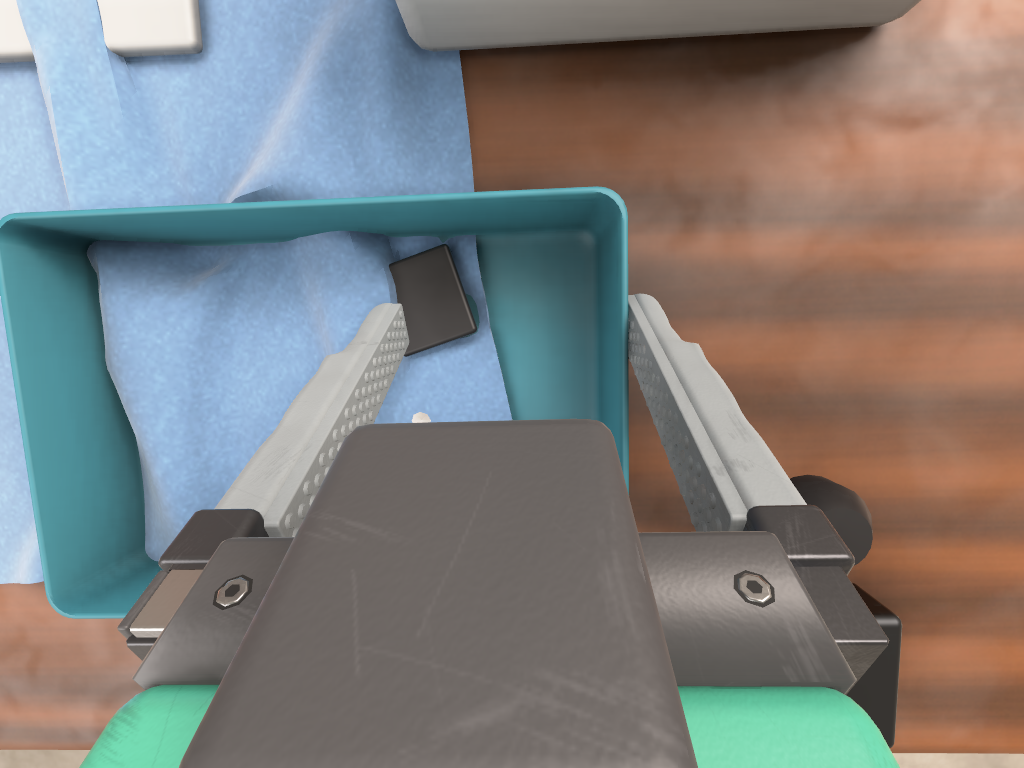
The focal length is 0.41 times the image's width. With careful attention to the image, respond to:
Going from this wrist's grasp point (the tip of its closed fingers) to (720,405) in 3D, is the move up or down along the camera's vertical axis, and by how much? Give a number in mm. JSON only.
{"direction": "down", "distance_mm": 29}

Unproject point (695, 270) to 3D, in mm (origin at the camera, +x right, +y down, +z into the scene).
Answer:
(81, -50, 195)

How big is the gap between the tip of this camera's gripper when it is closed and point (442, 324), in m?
0.039

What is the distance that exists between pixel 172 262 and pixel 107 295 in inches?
1.08

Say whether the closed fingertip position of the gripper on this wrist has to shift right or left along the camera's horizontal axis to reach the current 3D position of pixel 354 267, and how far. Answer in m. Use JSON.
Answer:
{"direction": "left", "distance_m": 0.066}

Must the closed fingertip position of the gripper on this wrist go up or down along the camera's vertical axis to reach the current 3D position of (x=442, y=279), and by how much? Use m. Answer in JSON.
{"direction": "up", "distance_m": 0.020}

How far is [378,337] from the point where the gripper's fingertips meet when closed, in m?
0.051

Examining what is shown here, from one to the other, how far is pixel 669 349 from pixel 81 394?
0.228 metres

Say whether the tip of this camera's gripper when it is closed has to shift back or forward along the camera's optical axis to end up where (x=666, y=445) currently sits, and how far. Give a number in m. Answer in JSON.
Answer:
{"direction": "back", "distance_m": 0.055}

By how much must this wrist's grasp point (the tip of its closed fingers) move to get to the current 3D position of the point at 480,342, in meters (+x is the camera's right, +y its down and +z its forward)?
(-0.014, 0.006, 0.030)

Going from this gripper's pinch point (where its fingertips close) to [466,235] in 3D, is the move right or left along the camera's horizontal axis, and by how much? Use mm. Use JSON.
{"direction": "left", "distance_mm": 20}

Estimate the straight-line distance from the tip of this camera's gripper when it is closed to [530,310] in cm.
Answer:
3.2

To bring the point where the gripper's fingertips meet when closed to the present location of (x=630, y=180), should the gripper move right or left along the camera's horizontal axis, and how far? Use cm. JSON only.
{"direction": "right", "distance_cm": 5.1}

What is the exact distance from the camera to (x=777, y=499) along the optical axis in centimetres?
7.9

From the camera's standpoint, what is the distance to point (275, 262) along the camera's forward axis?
0.197 meters

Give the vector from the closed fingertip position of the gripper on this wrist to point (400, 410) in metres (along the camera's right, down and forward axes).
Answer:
(-0.050, 0.036, 0.031)

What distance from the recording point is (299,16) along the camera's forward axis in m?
0.189

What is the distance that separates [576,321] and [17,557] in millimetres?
297

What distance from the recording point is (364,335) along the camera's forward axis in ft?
0.467

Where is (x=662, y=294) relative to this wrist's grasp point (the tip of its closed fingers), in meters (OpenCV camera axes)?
(0.066, -0.015, 0.030)
